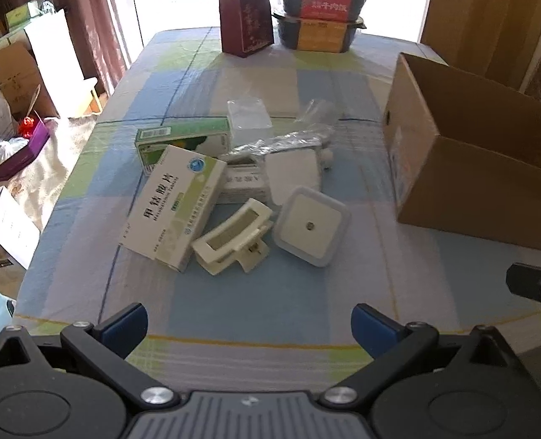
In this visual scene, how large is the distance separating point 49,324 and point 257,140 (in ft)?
1.124

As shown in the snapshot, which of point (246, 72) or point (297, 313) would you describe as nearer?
point (297, 313)

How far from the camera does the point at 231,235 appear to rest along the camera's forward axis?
0.306 metres

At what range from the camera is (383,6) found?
949 mm

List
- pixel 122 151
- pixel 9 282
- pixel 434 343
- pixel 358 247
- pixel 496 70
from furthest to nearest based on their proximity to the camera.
pixel 496 70 > pixel 9 282 > pixel 122 151 > pixel 358 247 > pixel 434 343

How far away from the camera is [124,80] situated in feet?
1.789

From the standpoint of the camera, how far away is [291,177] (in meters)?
0.324

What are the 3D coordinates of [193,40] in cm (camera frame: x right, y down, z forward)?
(-18.2, -44.6, 66.7)

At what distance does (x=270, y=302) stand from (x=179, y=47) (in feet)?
2.079

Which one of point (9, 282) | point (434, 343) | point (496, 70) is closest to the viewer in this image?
point (434, 343)

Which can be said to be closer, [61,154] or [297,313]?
[297,313]

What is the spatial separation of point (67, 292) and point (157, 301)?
10.6 cm

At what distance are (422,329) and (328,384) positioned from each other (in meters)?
0.183

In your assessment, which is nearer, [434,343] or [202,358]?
[434,343]

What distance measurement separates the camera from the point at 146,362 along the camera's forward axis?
9.55 inches

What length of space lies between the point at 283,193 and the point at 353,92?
32.5 cm

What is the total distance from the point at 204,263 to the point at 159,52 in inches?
22.89

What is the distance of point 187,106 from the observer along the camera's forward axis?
0.485 m

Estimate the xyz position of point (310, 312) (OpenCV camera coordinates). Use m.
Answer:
(0.038, 0.086, 0.282)

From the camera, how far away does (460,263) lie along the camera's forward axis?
0.317m

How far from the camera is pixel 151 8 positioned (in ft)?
4.910

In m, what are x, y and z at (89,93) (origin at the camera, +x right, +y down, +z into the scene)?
(-0.849, -0.613, 1.224)

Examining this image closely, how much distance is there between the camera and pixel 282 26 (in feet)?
1.956
